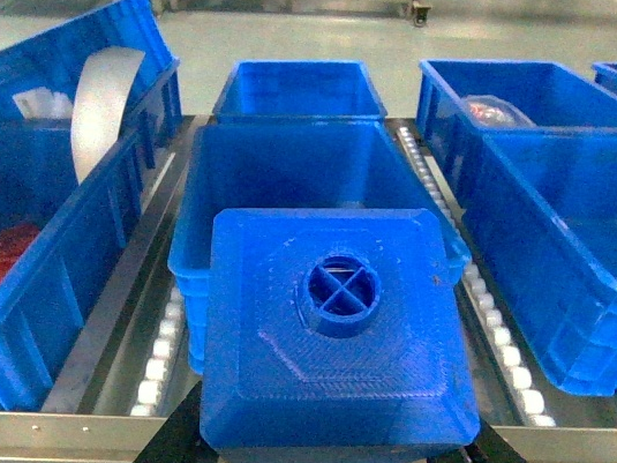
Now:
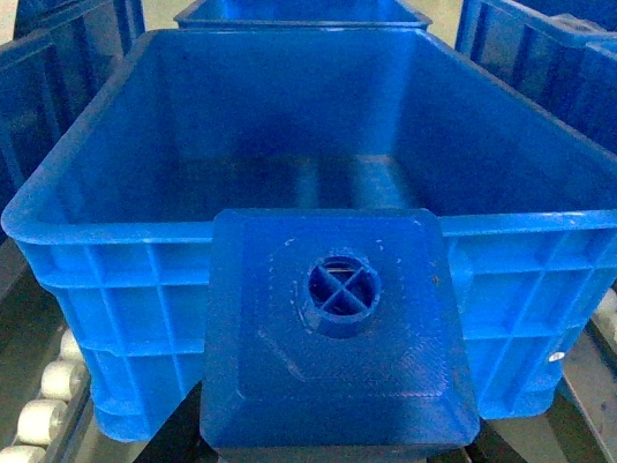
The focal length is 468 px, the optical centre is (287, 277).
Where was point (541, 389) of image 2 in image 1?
hidden
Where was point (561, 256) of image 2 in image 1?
hidden
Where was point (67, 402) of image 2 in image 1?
[168, 360]
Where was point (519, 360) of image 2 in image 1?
hidden
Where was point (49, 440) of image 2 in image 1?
[162, 379]
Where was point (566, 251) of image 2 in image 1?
hidden
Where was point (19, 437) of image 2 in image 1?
[147, 376]
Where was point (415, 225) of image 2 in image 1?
on the gripper
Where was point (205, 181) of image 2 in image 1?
hidden
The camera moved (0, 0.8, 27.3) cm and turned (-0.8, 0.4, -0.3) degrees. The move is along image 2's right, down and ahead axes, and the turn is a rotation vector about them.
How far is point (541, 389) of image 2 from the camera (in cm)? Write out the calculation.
Match in image 1: hidden, so can't triangulate
Depth ≈ 29.5 cm
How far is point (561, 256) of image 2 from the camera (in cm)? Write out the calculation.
Match in image 1: hidden, so can't triangulate
Depth ≈ 22.2 cm
